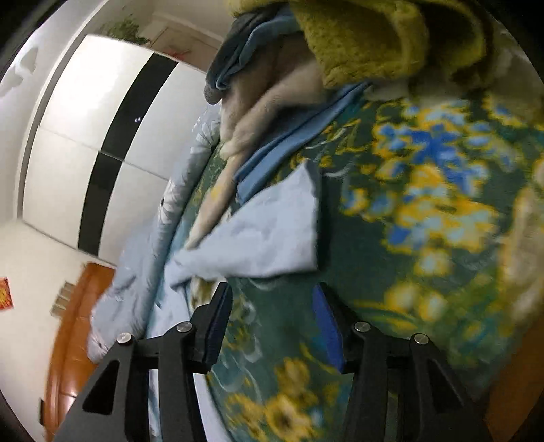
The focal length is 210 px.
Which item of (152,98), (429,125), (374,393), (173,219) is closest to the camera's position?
(374,393)

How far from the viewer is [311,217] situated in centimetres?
13.8

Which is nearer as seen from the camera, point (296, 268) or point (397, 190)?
point (397, 190)

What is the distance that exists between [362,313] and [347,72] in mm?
169

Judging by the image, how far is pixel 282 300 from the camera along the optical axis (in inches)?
5.88

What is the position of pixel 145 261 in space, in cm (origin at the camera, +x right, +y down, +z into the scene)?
(-54.4, 12.1, 78.0)

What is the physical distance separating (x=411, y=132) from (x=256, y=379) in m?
0.216

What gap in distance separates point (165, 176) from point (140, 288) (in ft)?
4.106

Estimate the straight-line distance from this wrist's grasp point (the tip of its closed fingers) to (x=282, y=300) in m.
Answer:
0.024

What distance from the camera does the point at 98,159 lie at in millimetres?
1315

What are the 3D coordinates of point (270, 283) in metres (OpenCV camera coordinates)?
(0.000, 0.040, 0.165)

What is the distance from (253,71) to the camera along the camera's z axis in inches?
7.18

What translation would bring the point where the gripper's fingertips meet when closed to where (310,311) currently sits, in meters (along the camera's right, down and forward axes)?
(0.024, 0.014, -0.002)

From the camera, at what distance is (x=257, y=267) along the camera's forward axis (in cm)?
17.1

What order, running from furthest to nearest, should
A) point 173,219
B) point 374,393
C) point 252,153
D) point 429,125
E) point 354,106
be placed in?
point 173,219 > point 252,153 > point 354,106 > point 429,125 > point 374,393

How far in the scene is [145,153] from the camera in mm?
1509

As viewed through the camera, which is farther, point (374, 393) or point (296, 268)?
point (296, 268)

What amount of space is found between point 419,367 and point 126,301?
3.766 ft

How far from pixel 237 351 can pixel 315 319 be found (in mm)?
94

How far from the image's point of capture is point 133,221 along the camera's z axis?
5.617ft

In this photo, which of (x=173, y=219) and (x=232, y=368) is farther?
(x=173, y=219)

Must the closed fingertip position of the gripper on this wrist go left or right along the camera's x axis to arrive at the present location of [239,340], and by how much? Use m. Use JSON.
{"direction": "left", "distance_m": 0.030}

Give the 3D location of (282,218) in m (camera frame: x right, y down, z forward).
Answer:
(0.009, -0.012, 0.164)

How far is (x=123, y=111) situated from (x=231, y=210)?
1.854 meters

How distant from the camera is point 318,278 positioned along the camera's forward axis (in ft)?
0.429

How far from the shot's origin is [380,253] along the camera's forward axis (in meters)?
0.102

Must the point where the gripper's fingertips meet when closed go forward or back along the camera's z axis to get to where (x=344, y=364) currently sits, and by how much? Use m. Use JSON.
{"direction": "back", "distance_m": 0.068}
